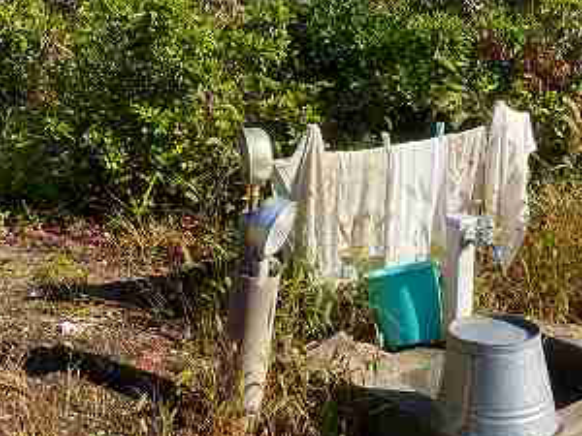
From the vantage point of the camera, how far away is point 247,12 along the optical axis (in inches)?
251

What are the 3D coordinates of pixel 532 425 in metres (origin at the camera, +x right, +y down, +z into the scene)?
(0.75, 0.65, 3.49)

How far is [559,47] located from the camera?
6.08 metres

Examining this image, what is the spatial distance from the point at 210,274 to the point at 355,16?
1.79 m

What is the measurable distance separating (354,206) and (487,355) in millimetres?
1265

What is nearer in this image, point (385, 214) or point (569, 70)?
point (385, 214)

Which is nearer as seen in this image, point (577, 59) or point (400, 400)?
point (400, 400)

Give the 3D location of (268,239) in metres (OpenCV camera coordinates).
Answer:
(-0.07, 0.07, 3.61)

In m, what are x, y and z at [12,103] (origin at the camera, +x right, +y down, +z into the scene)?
(-1.67, -0.69, 6.92)

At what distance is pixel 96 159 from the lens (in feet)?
19.1

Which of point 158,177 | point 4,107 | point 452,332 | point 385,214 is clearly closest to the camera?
point 452,332

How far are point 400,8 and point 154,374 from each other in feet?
9.95

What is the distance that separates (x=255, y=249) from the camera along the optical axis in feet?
12.0

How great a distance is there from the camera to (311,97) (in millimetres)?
5814

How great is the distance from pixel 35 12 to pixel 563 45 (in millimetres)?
3099

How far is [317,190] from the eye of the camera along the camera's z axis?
445 cm

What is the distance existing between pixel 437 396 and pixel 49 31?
3971 millimetres

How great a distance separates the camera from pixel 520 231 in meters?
4.94

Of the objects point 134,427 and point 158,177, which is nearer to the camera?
point 134,427

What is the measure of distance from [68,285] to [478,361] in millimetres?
2190

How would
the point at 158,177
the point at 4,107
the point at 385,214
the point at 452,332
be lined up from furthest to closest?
the point at 4,107, the point at 158,177, the point at 385,214, the point at 452,332

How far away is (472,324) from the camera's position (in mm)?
3672

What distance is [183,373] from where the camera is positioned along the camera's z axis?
387 cm
